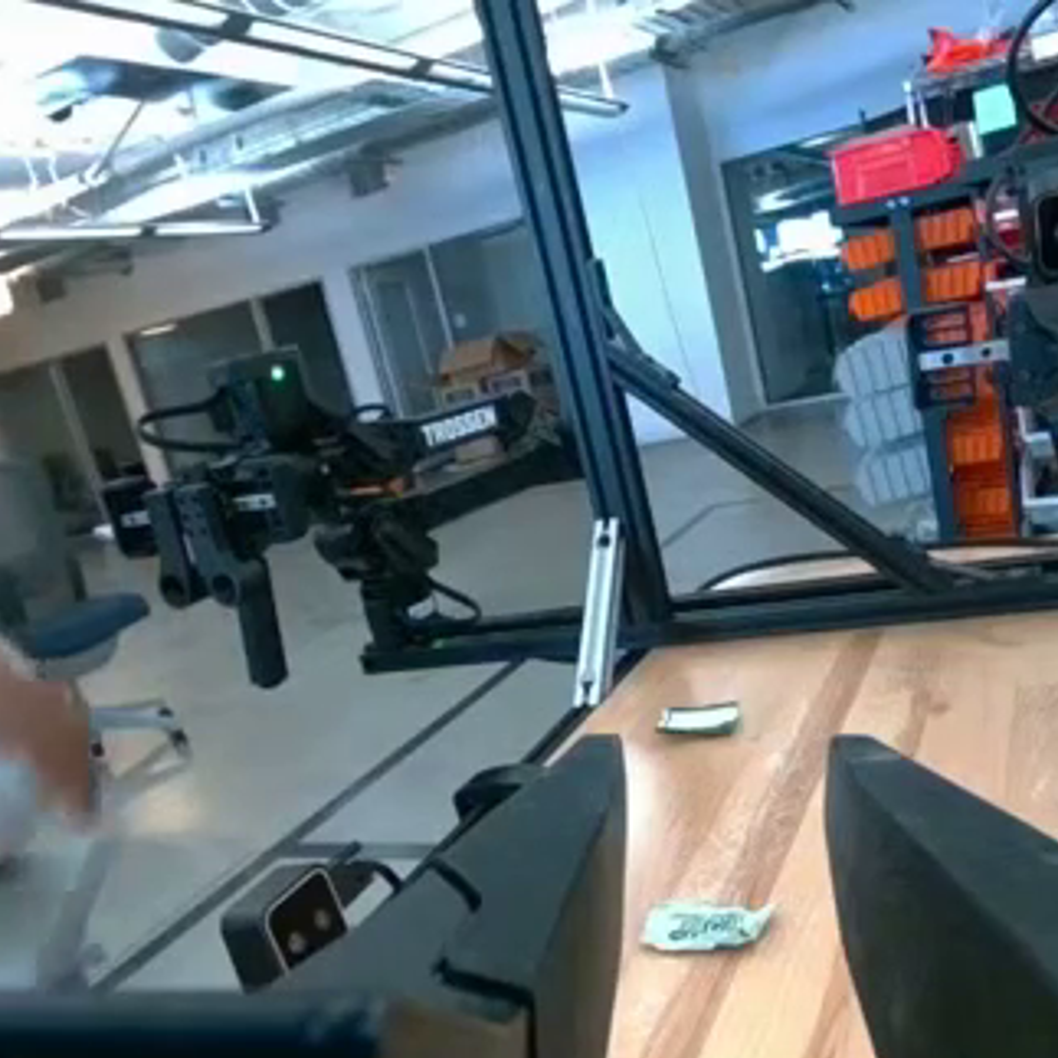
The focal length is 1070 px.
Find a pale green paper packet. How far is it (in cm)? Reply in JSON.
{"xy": [689, 922], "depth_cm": 45.1}
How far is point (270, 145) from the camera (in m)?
4.716
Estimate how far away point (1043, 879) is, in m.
0.073
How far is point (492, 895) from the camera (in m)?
0.070
